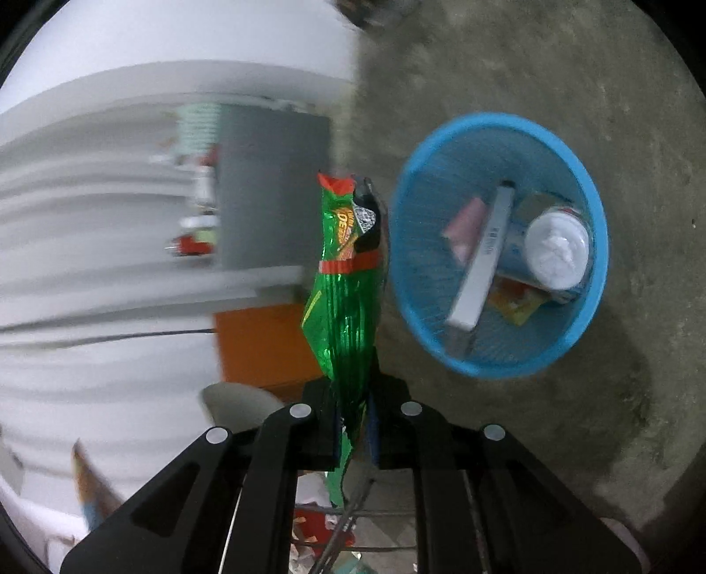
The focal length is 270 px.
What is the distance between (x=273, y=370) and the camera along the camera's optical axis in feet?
2.223

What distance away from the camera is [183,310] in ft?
3.110

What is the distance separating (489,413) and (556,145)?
47.7cm

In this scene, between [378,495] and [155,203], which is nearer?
[378,495]

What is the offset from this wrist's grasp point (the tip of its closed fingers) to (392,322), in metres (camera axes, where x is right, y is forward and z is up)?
(0.110, 0.571, -0.043)

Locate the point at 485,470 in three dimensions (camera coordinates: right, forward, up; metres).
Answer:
(0.034, 0.051, -0.045)

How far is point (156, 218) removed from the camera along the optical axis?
0.897 meters

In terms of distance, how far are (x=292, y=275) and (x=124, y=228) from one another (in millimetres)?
802

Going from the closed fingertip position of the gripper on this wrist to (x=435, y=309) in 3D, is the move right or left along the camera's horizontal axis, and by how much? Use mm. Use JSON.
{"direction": "right", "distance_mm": 100}

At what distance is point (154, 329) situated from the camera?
33.99 inches

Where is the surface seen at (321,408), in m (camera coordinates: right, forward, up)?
(-0.009, 0.083, -0.038)

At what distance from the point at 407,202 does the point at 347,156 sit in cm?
61.3

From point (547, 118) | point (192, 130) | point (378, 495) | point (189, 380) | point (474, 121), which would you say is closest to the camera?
point (474, 121)

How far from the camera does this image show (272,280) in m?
1.153

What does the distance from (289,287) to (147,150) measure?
921mm

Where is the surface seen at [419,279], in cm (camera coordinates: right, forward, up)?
(8.5, 32.1, 1.4)

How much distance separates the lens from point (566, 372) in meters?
0.311

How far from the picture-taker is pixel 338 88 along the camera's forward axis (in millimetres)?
779

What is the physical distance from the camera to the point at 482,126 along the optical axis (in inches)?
7.89

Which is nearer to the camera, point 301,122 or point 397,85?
point 397,85

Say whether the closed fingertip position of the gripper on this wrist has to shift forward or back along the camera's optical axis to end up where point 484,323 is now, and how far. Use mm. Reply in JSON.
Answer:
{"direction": "forward", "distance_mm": 172}

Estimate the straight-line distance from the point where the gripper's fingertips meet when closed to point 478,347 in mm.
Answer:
191

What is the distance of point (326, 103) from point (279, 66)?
0.951ft

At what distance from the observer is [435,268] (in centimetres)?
33.0

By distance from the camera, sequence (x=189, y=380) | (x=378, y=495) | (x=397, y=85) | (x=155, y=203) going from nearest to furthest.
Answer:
1. (x=397, y=85)
2. (x=378, y=495)
3. (x=155, y=203)
4. (x=189, y=380)

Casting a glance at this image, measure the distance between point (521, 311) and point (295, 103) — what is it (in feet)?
3.309

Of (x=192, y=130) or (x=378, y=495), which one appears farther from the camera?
(x=378, y=495)
